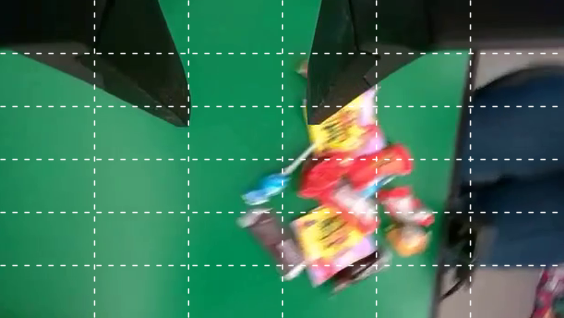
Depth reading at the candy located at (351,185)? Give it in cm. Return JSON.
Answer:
{"value_cm": 32.2}
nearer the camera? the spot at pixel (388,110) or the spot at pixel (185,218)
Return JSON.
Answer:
{"value": "spot at pixel (185,218)"}
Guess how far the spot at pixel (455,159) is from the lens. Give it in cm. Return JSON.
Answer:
{"value_cm": 37.5}
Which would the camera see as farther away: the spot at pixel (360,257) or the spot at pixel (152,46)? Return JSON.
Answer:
{"value": "spot at pixel (360,257)"}
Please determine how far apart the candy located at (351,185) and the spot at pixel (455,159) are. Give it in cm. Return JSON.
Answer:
{"value_cm": 15.4}
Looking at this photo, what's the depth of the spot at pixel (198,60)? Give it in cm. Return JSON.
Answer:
{"value_cm": 27.0}
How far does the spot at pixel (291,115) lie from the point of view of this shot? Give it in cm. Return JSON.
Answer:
{"value_cm": 30.3}
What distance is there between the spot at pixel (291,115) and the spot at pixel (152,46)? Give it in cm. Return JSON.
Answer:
{"value_cm": 22.8}
